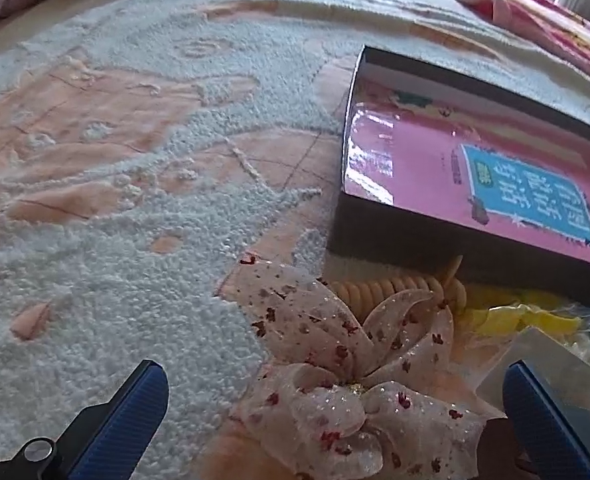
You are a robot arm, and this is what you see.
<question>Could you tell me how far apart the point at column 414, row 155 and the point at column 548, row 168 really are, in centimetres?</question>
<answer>14.7 centimetres</answer>
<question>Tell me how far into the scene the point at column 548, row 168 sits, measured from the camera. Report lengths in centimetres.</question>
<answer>32.0 centimetres</answer>
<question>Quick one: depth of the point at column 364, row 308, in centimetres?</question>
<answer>17.9 centimetres</answer>
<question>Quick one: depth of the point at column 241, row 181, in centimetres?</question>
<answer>24.2 centimetres</answer>
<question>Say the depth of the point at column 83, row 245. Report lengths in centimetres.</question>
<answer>19.3 centimetres</answer>
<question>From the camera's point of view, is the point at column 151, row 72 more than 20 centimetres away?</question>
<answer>yes</answer>
